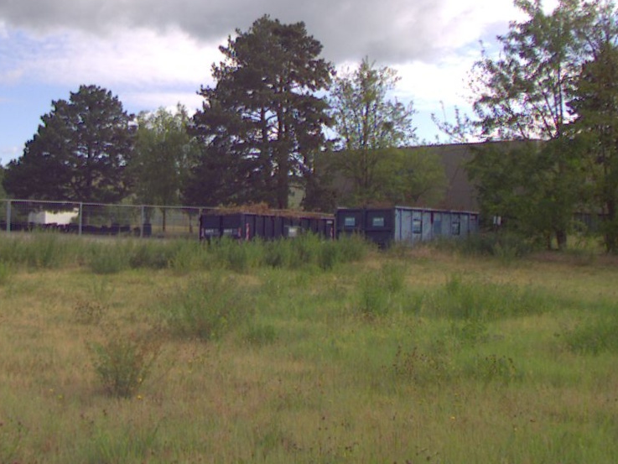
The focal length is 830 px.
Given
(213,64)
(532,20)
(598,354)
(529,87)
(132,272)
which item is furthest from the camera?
(213,64)

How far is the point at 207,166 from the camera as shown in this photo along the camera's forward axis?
67.4 m

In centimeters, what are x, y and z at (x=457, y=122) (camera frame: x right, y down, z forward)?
(559, -417, 3454)

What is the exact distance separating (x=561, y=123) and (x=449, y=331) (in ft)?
76.2

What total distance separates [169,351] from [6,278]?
27.0 feet

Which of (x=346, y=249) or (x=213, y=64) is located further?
(x=213, y=64)

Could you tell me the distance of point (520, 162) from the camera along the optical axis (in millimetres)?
32344

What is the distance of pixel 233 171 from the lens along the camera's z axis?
215 ft

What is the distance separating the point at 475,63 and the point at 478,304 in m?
25.2

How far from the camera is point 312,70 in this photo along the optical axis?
73520 millimetres

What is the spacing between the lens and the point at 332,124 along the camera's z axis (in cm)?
7415

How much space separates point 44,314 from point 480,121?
26695 mm

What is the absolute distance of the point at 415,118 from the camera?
67945mm

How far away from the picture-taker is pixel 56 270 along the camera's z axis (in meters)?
18.0

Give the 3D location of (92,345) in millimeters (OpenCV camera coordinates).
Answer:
(-2316, 1182, 8738)

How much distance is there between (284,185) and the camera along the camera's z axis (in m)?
68.2

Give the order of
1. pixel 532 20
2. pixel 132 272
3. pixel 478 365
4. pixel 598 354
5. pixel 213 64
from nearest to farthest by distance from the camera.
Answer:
pixel 478 365, pixel 598 354, pixel 132 272, pixel 532 20, pixel 213 64

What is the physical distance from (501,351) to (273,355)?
2.26 m

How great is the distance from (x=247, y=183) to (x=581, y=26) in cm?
4029

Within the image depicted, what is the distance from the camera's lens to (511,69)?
119 feet

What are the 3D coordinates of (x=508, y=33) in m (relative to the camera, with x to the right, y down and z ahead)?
(7.76, -7.67, 35.77)

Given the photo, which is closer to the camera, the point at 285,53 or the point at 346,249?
the point at 346,249

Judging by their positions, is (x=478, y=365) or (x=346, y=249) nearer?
(x=478, y=365)
